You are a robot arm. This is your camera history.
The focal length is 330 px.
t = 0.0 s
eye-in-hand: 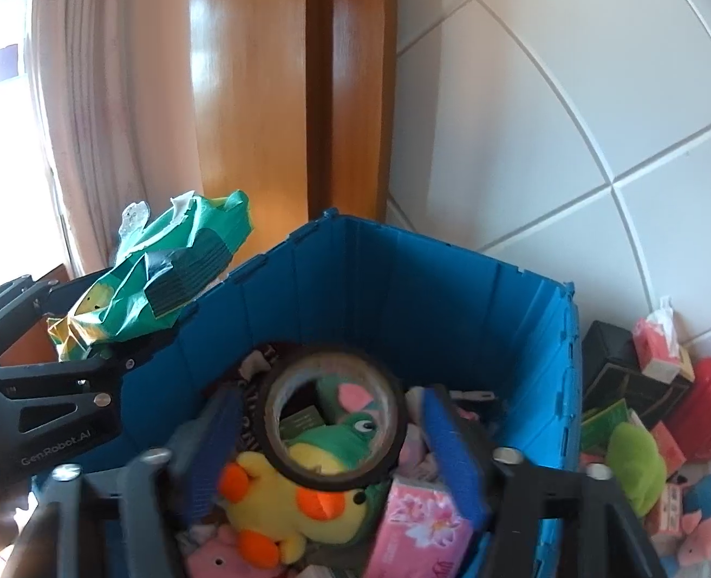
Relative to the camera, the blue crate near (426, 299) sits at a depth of 547 mm.
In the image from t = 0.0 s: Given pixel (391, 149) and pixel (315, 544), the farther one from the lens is pixel (391, 149).
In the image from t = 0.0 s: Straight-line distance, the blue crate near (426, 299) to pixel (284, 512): 392 mm.
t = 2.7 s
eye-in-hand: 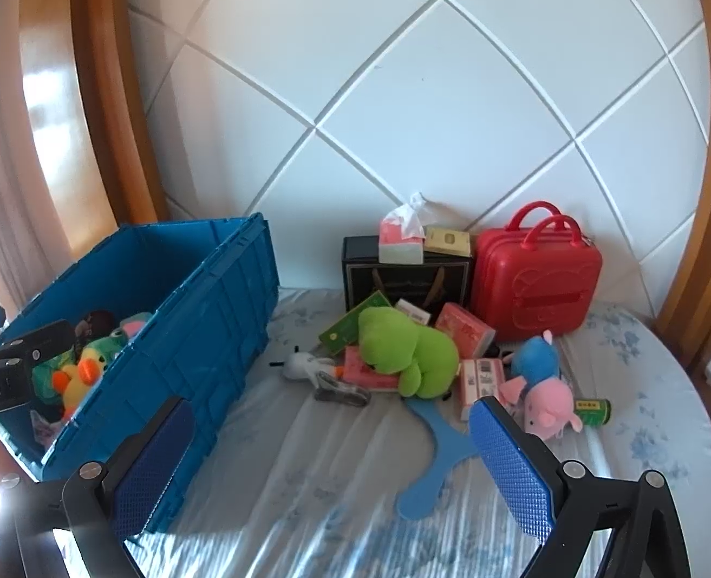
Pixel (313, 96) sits 646 mm from the camera.
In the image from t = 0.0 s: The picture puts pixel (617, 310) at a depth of 559 mm.
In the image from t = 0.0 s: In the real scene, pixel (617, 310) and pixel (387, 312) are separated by 514 mm, point to point.
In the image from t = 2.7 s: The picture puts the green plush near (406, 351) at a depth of 554 mm.
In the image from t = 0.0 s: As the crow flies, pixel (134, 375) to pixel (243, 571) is 233 mm.
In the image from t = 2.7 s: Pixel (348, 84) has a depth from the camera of 622 mm.
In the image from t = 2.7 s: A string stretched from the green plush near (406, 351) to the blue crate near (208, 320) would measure 323 mm.
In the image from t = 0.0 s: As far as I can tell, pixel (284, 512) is 260 mm from the camera.
